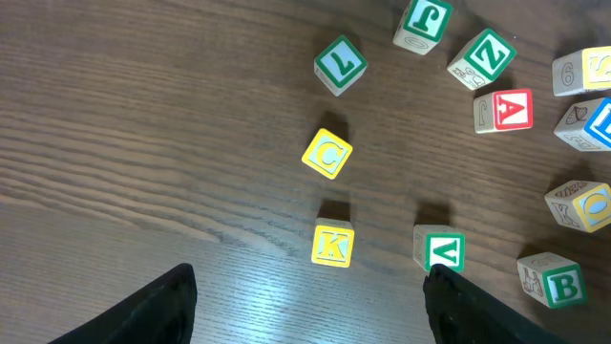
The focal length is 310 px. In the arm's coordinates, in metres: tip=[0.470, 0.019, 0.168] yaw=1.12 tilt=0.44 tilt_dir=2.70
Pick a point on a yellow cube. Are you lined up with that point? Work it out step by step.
Yellow cube: pixel (329, 149)
Spot straight below the gripper: (307, 208)
Gap right in the image ≈ 0.016 m
Gap up in the image ≈ 0.049 m
Image right, in the arm's axes = (cos(yaw), sin(yaw)) = (cos(1.12), sin(1.12)) = (0.436, 0.900)
Image up, in the arm's axes = (-sin(yaw), cos(yaw)) = (-0.900, 0.436)
Move = gap right × image right + gap up × image up = 0.016 × (0.436, 0.900) + 0.049 × (-0.900, 0.436) = (-0.037, 0.036) m
Goal = tip + move = (0.470, 0.019) + (-0.037, 0.036) = (0.433, 0.055) m
Distance to move = √((-0.037)² + 0.036²) = 0.052 m
Lined up (within 0.02 m)? 0.052 ≥ 0.02, so no
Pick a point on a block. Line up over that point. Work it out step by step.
Block: pixel (550, 273)
Spot straight below the gripper: (307, 208)
Gap right in the image ≈ 0.188 m
Gap up in the image ≈ -0.046 m
Image right, in the arm's axes = (cos(yaw), sin(yaw)) = (cos(1.12), sin(1.12)) = (0.436, 0.900)
Image up, in the arm's axes = (-sin(yaw), cos(yaw)) = (-0.900, 0.436)
Move = gap right × image right + gap up × image up = 0.188 × (0.436, 0.900) + (-0.046) × (-0.900, 0.436) = (0.123, 0.149) m
Goal = tip + move = (0.470, 0.019) + (0.123, 0.149) = (0.593, 0.168) m
Distance to move = √(0.123² + 0.149²) = 0.193 m
Lined up before moving (within 0.02 m)? 0.193 ≥ 0.02, so no
